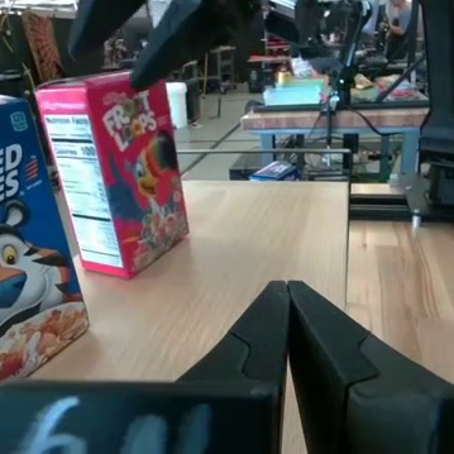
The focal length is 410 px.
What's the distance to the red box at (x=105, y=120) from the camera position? 0.240 m.
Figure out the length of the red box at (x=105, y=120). 0.126 m.
